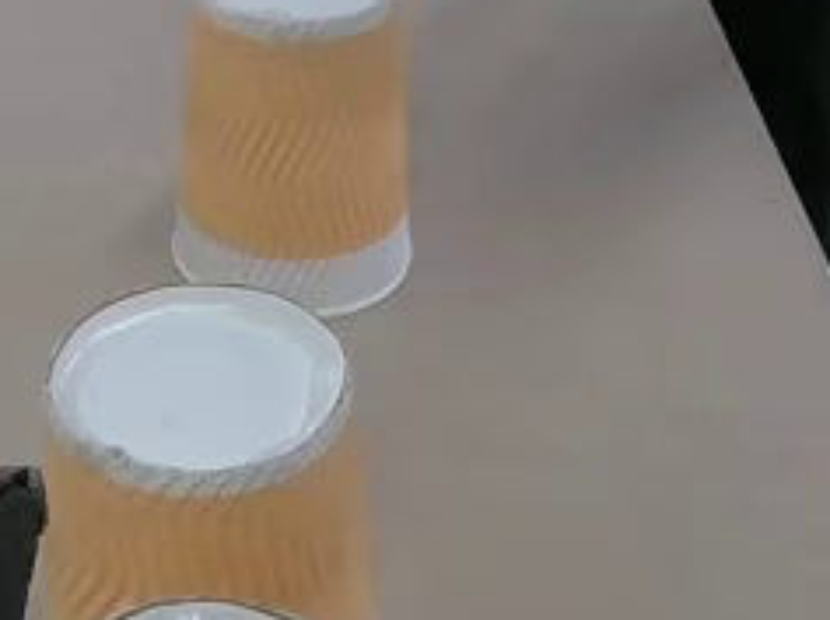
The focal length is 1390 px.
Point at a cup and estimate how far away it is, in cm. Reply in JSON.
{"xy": [295, 120], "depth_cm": 34.5}
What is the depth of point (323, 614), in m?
0.25
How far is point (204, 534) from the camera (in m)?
0.22
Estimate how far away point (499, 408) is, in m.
0.36
